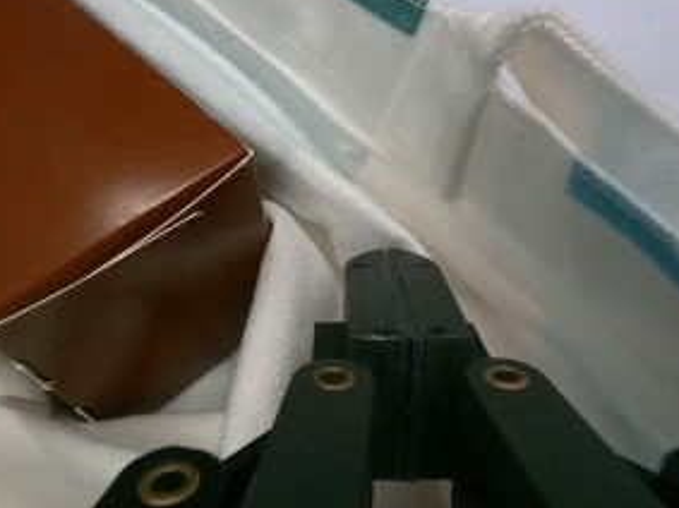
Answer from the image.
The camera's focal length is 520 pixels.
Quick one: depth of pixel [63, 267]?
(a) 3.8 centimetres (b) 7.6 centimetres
(b) 7.6 centimetres
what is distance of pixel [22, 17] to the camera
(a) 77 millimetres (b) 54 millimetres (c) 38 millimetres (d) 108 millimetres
(d) 108 millimetres
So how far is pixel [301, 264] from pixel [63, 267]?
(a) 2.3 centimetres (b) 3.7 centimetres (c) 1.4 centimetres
(b) 3.7 centimetres
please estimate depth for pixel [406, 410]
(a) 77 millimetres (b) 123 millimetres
(a) 77 millimetres
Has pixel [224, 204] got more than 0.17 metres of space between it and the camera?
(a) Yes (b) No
(b) No
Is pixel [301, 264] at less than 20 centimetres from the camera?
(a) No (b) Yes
(b) Yes
